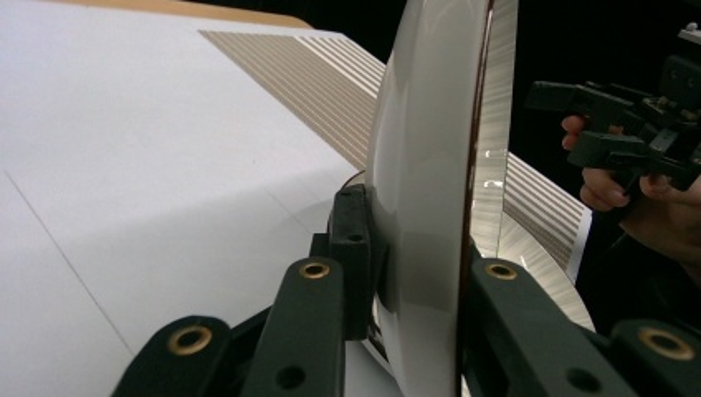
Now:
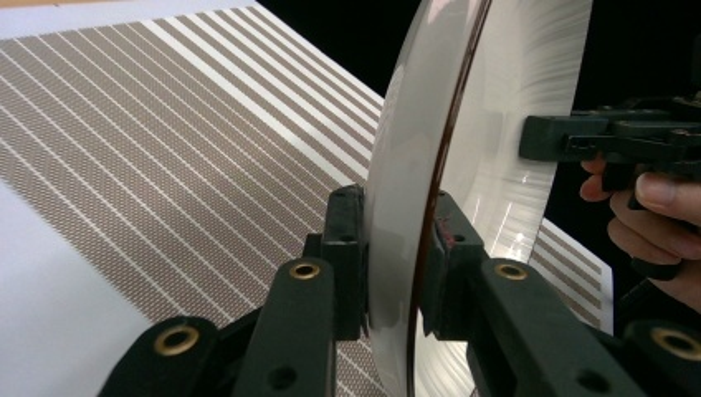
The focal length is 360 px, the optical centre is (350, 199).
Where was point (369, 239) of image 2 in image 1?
on the gripper
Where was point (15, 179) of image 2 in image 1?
[258, 81]
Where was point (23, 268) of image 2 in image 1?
[269, 109]
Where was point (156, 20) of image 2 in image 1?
[299, 37]
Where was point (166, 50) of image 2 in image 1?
[307, 50]
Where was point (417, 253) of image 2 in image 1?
on the gripper
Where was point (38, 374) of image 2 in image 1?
[284, 140]
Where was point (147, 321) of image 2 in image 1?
[321, 140]
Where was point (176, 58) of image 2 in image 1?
[313, 54]
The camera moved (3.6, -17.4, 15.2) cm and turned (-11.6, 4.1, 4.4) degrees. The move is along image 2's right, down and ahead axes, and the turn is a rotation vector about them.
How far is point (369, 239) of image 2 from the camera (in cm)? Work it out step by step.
Match in image 1: it moves with the camera, so can't triangulate
Estimated depth ≈ 8.0 cm
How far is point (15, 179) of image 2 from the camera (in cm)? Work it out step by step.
Match in image 1: (258, 81)
Lens distortion: small
Without the rotation = (258, 81) rotated by (11.6, -4.1, -4.4) degrees = (207, -1)
Parallax in x = 207 − 15 = 192 px
Pixels from centre = 207 − 350 = -143 px
Depth = (focal length × move right − pixels from centre × move ahead) ÷ parallax = (360 × 3.6 − (-143) × 15.2) ÷ 192 = (1296 − (-2173.6)) ÷ 192 = 3469.6 ÷ 192 = 18.1 cm
